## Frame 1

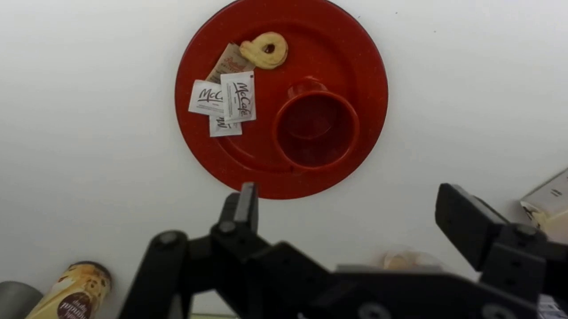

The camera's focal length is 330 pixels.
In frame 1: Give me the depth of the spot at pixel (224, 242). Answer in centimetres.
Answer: 11 centimetres.
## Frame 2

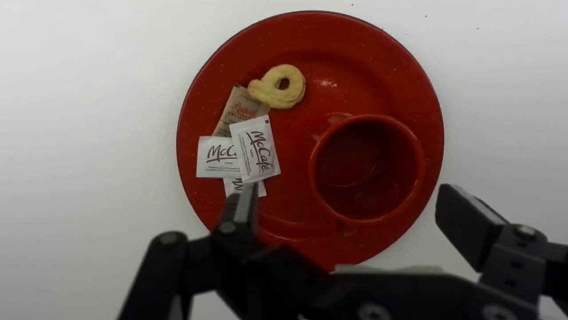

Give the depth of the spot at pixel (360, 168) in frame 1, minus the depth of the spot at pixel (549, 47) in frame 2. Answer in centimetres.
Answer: 14 centimetres.
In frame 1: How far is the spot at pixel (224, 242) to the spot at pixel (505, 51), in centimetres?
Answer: 43 centimetres.
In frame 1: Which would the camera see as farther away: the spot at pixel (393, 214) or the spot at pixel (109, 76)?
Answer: The spot at pixel (393, 214).
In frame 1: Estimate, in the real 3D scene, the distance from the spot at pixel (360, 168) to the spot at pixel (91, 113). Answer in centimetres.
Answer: 37 centimetres.
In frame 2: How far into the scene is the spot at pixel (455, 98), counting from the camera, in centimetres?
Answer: 33 centimetres.
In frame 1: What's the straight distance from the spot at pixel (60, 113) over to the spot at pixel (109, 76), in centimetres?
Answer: 9 centimetres.
